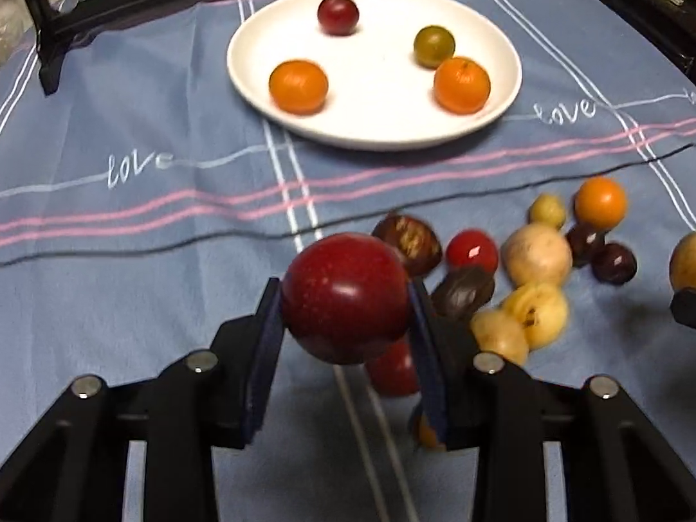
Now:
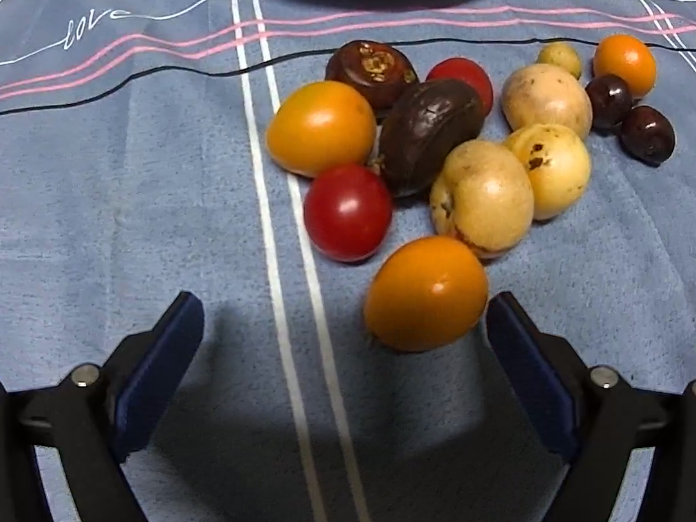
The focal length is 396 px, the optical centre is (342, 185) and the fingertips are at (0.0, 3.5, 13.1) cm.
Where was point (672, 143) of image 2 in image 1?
[634, 270]
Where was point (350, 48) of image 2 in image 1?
[389, 225]
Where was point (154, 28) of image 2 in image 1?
[201, 179]
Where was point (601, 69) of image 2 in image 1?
[581, 216]
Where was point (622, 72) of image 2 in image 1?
[597, 218]
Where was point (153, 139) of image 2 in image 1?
[229, 302]
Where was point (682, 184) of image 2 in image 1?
[642, 296]
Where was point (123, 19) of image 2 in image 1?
[170, 168]
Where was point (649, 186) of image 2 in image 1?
[613, 304]
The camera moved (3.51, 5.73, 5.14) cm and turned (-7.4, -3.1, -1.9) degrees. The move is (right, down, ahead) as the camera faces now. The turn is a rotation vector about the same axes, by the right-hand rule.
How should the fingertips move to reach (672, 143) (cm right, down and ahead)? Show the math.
In image 1: (634, 270)
Lens distortion: too large to triangulate
Depth by eye ≈ 14.6 cm
Right of the camera ≈ 16.5 cm
Down from the camera ≈ -2.1 cm
Offset = (right, down, depth) - fingertips = (16.5, -2.1, 14.6) - (0.0, 3.5, 13.1) = (16.5, -5.6, 1.5) cm
If I closed now, would that point be between the fingertips? no
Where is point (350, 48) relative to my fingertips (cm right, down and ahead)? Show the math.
In image 1: (389, 225)
Lens distortion: small
With the camera's turn undone = (389, 225) rotated by (7.4, 3.1, 1.9) degrees = (410, 176)
Disparity in y = 176 - 48 = 128 px
Pixels from centre = 176 - 185 = -9 px
Depth = (focal length * move down - pixels from centre * move ahead) / disparity = (396 * 5.73 - (-9) * 5.14) / 128 = (2269.08 - (-46.26)) / 128 = 2315.34 / 128 = 18.1 cm
Right of the camera ≈ 0.4 cm
Down from the camera ≈ -6.5 cm
Offset = (right, down, depth) - fingertips = (0.4, -6.5, 18.1) - (0.0, 3.5, 13.1) = (0.4, -10.0, 5.0) cm
If I closed now, would that point be between the fingertips? no
